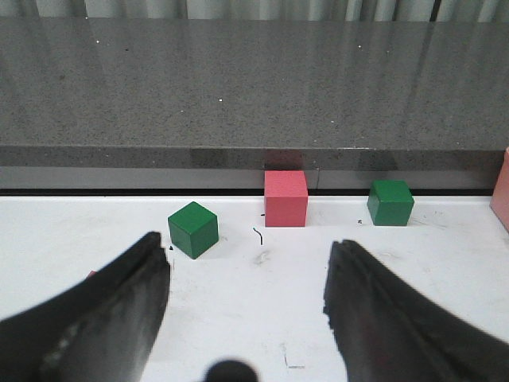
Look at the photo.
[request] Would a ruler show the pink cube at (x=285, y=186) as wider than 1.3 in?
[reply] Yes.
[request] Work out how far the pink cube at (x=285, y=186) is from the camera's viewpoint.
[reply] Approximately 55.5 cm.
